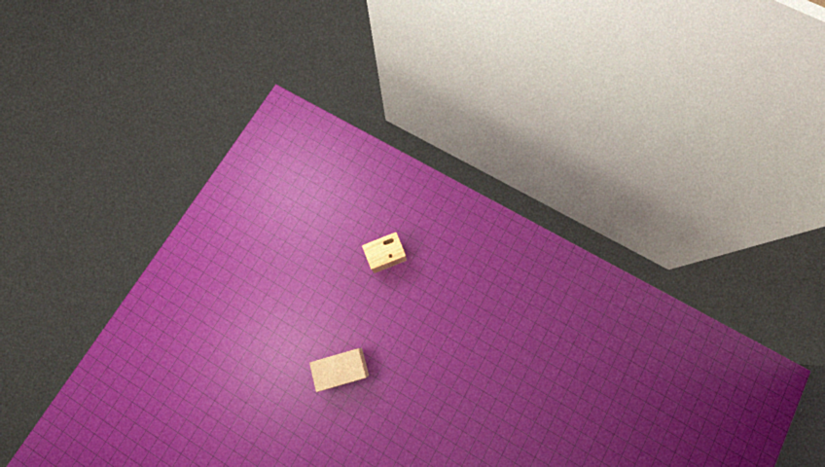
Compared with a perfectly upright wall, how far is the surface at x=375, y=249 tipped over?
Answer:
about 90°
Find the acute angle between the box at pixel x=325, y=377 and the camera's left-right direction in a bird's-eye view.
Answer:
about 16°
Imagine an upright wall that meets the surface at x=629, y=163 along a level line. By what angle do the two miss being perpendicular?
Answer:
about 90°
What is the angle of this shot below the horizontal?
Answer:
about 77°
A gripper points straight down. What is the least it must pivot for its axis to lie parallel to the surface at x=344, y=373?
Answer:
about 90°
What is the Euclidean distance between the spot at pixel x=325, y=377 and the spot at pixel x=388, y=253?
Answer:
about 0.218 meters
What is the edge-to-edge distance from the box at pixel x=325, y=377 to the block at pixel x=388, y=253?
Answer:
about 0.127 meters
